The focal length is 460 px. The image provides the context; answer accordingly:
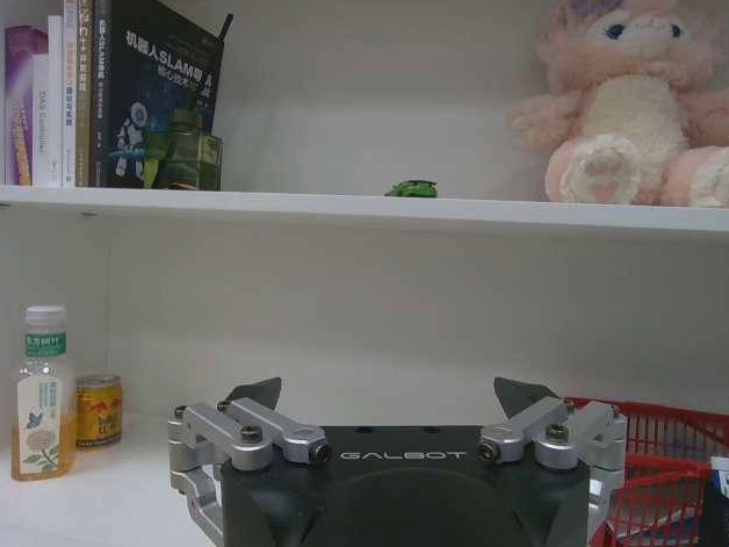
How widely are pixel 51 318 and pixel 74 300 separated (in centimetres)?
17.6

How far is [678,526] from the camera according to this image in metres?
0.434

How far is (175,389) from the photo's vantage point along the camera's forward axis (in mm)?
744

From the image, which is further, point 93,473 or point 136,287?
point 136,287

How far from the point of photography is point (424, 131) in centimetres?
64.1

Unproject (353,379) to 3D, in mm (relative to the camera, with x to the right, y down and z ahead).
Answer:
(-17, 157, 678)

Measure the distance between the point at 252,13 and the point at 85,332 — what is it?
56.2cm

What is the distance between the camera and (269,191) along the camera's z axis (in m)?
0.697

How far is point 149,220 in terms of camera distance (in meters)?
0.740

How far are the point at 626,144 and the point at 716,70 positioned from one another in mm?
233

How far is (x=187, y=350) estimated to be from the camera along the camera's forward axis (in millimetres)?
737

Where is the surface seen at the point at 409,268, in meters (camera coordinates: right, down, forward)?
(0.064, -0.007, 0.653)

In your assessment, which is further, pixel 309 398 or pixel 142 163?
pixel 309 398

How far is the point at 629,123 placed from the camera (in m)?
0.457

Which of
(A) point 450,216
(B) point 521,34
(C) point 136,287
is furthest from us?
(C) point 136,287

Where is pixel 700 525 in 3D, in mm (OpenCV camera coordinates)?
(301, 226, 402)

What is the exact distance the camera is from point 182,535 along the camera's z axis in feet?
1.471

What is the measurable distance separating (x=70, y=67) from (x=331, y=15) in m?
0.350

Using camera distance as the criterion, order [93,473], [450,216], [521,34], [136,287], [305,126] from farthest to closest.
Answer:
[136,287] → [305,126] → [521,34] → [93,473] → [450,216]

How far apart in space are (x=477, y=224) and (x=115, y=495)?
0.502m

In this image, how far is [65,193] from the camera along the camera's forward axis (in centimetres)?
49.4

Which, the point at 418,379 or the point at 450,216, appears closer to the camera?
the point at 450,216

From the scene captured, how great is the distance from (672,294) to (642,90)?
10.54 inches
